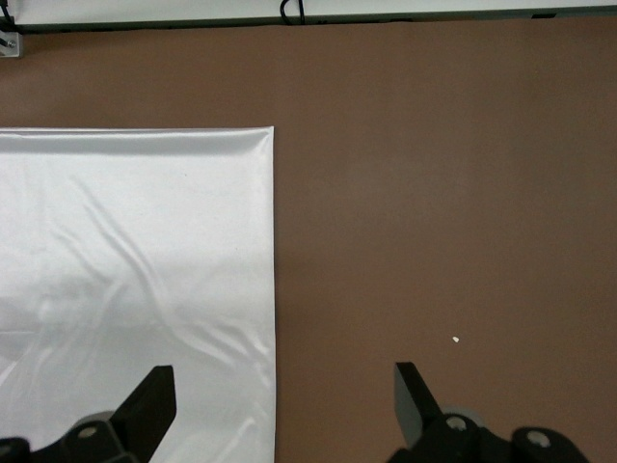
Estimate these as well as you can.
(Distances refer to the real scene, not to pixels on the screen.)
Q1. The spot at (x=99, y=146) is how far from the spot at (x=210, y=433)? Write numbers in words.
A1. fifty-three centimetres

Q2. How much distance separates the camera from the spot at (x=463, y=165)? Write numbers in words.
A2. sixty-one centimetres

Q3. camera to the spot at (x=244, y=155) distance pls
Write numbers in words.
A3. sixty-two centimetres

Q4. Depth of the spot at (x=210, y=433) from the viewer? Write numbers in words.
A4. sixty-four centimetres

Q5. depth from camera for the spot at (x=117, y=107)
Write numbers in words.
A5. sixty-two centimetres

Q6. Need depth of the spot at (x=99, y=146) from the camera. Write numbers in words.
A6. sixty-three centimetres

Q7. Determine the distance from the spot at (x=244, y=155) to the spot at (x=117, y=107). Write numbers in words.
A7. twenty-three centimetres

Q8. the depth at the spot at (x=511, y=367)? Write numbers in words.
A8. sixty-two centimetres

